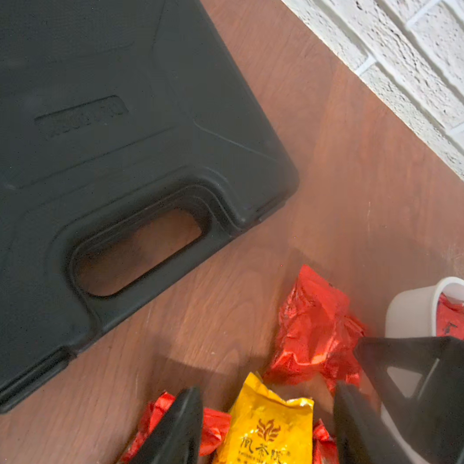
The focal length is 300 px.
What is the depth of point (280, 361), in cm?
24.3
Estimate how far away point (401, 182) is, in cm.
41.1
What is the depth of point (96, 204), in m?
0.15
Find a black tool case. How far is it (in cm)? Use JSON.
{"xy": [59, 111], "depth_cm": 15.3}
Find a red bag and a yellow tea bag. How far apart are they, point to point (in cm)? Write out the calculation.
Red bag: pixel (319, 333), depth ≈ 24.8 cm
Yellow tea bag: pixel (264, 454), depth ≈ 19.5 cm
Offset in the image plane ≈ 7.3 cm
Depth offset = 24.8 - 19.5 = 5.3 cm
Straight-line distance = √(offset in the image plane² + depth offset²) = √(7.3² + 5.3²) = 9.0 cm
